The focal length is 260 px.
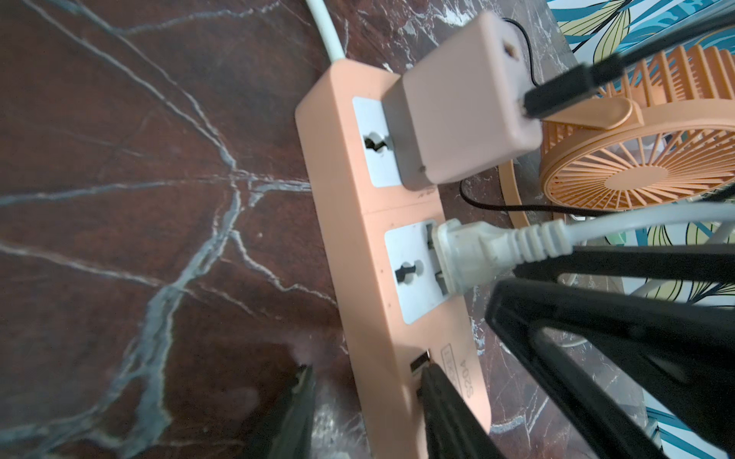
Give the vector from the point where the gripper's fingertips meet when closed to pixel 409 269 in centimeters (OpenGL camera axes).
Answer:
(1.7, 3.5, -0.5)

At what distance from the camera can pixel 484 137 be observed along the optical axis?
3.05 inches

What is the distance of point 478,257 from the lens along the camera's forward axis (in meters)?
0.095

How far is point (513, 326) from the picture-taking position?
80 mm

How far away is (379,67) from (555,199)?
0.224 metres

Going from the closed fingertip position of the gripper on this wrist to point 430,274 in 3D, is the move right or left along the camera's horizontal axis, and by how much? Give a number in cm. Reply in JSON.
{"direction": "right", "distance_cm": 2.7}

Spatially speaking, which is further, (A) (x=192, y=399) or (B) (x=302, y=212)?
(B) (x=302, y=212)

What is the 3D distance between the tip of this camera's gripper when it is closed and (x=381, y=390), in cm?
1.0

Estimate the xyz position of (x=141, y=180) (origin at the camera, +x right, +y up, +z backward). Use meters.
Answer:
(-0.069, 0.014, -0.079)

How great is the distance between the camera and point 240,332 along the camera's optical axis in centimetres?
8.9

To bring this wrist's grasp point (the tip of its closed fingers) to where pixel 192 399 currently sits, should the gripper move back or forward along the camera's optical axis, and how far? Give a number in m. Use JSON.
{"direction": "back", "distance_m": 0.017}

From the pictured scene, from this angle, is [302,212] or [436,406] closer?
[436,406]

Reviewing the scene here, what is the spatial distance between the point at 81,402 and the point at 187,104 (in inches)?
3.39

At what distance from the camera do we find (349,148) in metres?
0.093

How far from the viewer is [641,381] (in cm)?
7.6

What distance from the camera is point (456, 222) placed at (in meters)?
0.107

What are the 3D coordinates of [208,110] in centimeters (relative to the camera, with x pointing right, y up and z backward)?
(-5.8, 4.0, -9.4)

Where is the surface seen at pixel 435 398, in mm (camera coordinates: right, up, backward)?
(21, -48, -77)

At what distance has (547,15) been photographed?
0.477 meters

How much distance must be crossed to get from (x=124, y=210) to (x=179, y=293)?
0.027 meters

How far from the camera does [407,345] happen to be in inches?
3.72

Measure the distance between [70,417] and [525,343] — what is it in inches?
4.83

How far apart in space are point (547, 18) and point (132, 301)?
2.273 feet

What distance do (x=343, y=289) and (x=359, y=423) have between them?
0.182 feet

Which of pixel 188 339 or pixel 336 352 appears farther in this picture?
pixel 336 352
